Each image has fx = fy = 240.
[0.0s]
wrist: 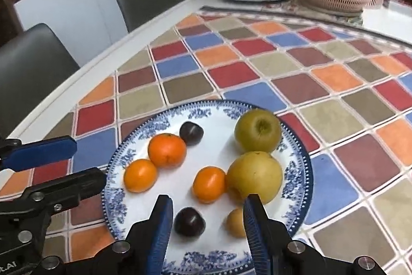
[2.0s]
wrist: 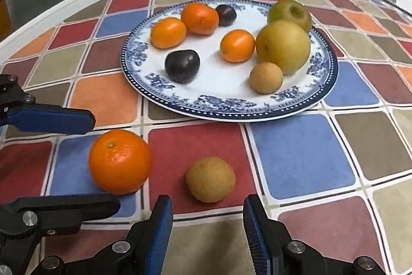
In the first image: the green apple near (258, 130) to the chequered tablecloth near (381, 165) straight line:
0.155 meters
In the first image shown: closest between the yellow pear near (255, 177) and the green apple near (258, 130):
the yellow pear
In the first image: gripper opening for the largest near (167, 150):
0.040 meters
